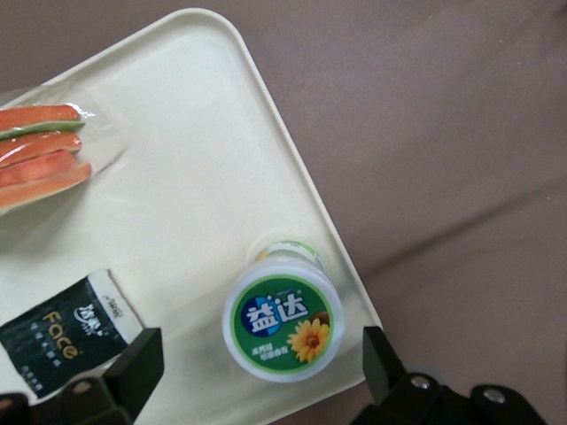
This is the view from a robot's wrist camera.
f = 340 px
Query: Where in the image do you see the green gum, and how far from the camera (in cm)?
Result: (284, 324), 15.0 centimetres
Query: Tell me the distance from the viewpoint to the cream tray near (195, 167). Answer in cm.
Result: 22.9 centimetres
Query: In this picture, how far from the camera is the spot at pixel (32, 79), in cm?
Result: 23.2 centimetres
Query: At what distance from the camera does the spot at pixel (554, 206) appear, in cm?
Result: 22.1 centimetres
